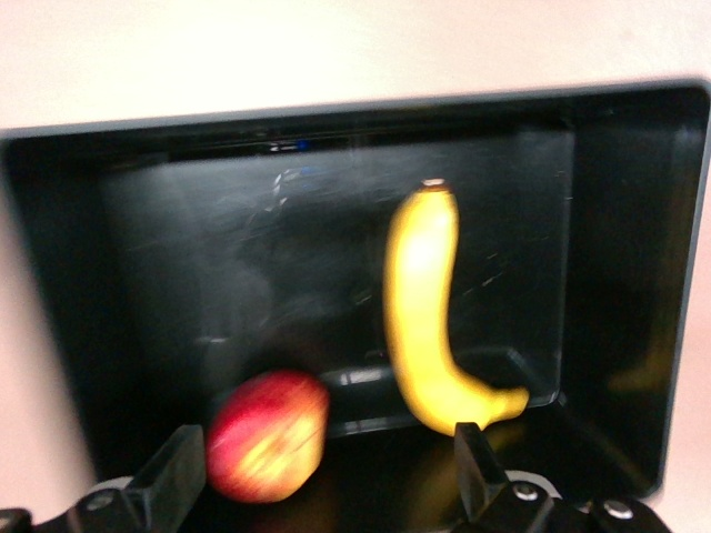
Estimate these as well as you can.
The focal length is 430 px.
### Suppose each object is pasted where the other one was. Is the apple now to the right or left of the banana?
Right.

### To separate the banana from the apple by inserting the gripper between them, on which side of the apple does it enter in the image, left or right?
Right.

